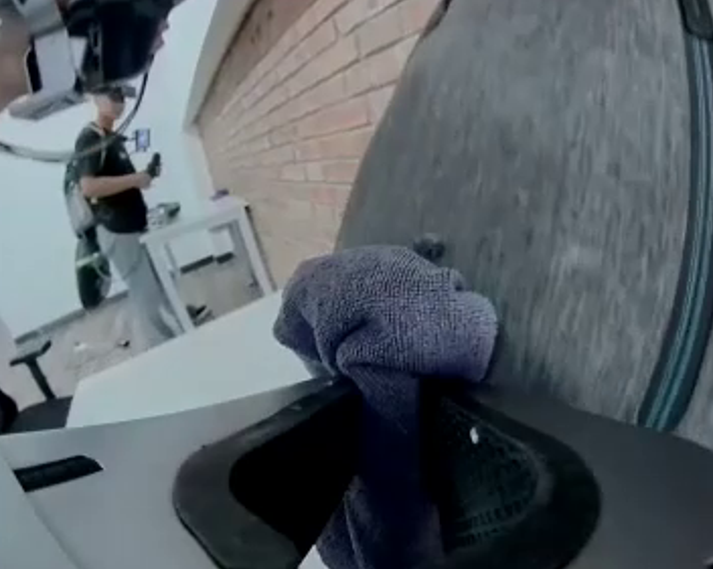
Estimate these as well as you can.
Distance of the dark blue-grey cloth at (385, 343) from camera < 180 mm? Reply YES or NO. YES.
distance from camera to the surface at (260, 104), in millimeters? ~934 mm.
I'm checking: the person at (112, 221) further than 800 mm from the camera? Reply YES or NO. YES.
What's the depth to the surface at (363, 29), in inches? ~16.1 in.
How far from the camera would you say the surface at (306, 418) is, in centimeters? ~8.3 cm.
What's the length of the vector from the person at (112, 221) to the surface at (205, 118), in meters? ~1.113 m.
